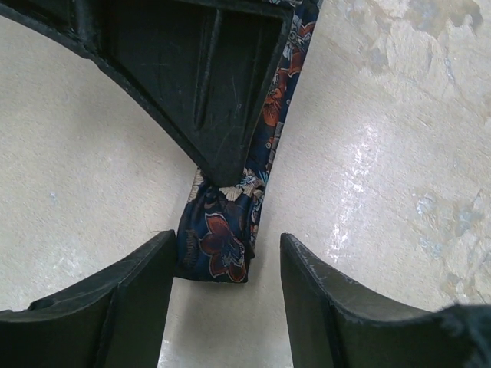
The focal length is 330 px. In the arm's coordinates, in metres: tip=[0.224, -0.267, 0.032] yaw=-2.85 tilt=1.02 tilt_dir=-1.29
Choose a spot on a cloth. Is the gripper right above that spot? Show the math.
Cloth: at (219, 218)
Going straight down, the gripper lands at: (227, 240)
Offset right in the image ≈ -0.003 m
Offset up in the image ≈ 0.009 m
Image right, in the arm's axes = (cos(yaw), sin(yaw)) = (cos(-2.85), sin(-2.85)) = (-0.958, -0.287)
Image up, in the arm's axes = (-sin(yaw), cos(yaw)) = (0.287, -0.958)
Move = offset right × image right + offset up × image up = -0.003 × (-0.958, -0.287) + 0.009 × (0.287, -0.958) = (0.005, -0.008) m
Goal = tip + move = (0.224, -0.267) + (0.005, -0.008) = (0.229, -0.275) m
Distance to move = √(0.005² + (-0.008)²) = 0.009 m
Lined up (within 0.02 m)? 0.009 < 0.02, so yes
